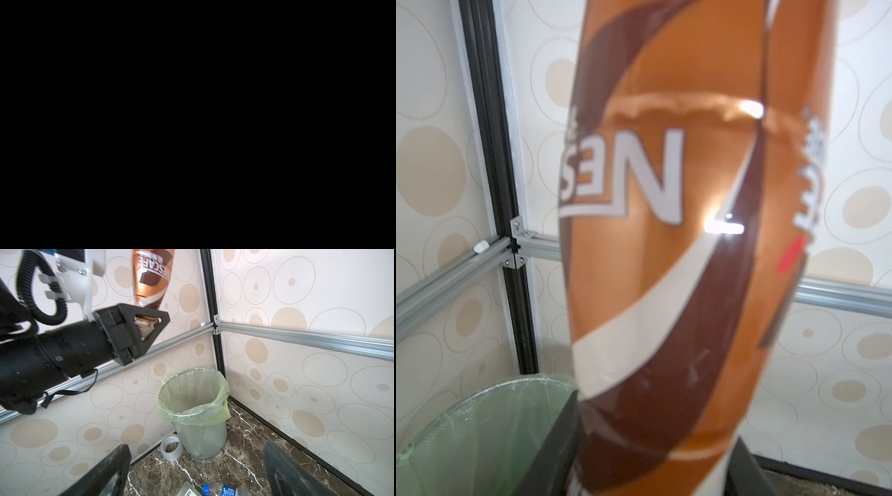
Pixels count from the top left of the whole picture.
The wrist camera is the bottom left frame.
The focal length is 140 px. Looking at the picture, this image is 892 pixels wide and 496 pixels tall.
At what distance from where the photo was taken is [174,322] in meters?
0.590

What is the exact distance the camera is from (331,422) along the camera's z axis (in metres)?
0.445

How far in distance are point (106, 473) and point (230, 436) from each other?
64.9cm

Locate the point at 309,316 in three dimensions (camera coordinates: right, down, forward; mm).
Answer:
(305, -138, 372)

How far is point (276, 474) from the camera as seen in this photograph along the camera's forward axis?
78 millimetres

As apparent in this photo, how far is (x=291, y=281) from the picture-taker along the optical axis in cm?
37.1

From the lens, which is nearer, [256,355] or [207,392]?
[256,355]

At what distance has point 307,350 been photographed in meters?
0.414

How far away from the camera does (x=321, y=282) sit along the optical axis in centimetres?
32.4

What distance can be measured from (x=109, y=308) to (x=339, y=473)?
0.770 metres

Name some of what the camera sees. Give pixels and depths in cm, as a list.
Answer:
- green-lined bin (200, 436): 50.4 cm

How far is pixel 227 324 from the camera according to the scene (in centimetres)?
59.8

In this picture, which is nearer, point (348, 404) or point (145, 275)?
point (145, 275)

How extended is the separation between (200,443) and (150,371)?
1.126 ft

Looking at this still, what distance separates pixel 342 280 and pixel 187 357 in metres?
0.540

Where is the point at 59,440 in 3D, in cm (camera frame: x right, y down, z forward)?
(-49.6, 23.3, 49.7)

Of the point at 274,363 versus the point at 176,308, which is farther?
the point at 176,308

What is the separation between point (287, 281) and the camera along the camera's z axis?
379 millimetres
